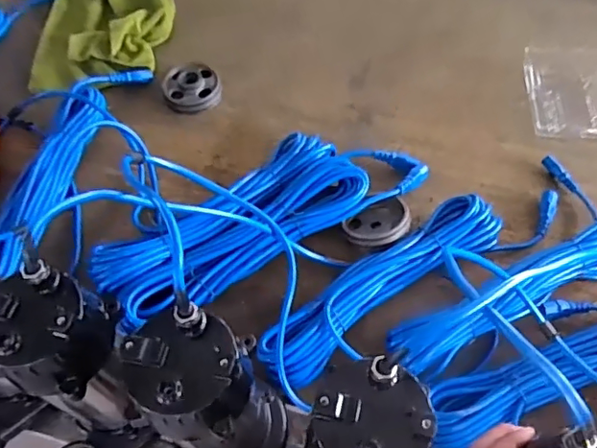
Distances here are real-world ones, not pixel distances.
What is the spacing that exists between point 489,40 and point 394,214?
38.1 cm

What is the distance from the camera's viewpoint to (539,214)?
724 mm

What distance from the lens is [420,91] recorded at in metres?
0.89

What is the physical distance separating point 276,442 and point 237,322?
0.19 meters

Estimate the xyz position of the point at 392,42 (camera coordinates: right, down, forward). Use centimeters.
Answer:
(15.9, -30.3, 93.1)

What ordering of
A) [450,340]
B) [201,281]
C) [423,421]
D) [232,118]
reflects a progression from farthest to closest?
[232,118], [201,281], [450,340], [423,421]

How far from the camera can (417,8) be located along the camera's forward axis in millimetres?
944

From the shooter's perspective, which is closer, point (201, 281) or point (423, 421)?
point (423, 421)

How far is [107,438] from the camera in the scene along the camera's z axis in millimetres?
582

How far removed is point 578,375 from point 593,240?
18.1 cm

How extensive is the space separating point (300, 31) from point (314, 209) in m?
0.42

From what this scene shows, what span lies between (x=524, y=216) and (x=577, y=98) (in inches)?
9.78

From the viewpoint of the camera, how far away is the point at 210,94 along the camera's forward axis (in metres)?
0.89

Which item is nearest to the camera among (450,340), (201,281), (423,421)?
(423,421)

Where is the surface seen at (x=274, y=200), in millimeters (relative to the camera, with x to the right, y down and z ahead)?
(-30, -29, 703)

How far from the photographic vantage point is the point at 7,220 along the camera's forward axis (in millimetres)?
738

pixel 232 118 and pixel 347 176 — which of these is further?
pixel 232 118

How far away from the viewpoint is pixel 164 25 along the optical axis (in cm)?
97.0

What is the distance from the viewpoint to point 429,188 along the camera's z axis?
789mm

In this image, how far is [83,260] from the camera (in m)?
0.73

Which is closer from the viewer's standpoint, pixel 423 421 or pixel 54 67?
pixel 423 421

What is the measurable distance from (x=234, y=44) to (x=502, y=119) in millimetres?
473

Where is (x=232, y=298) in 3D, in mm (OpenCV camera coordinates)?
(-86, 100, 722)
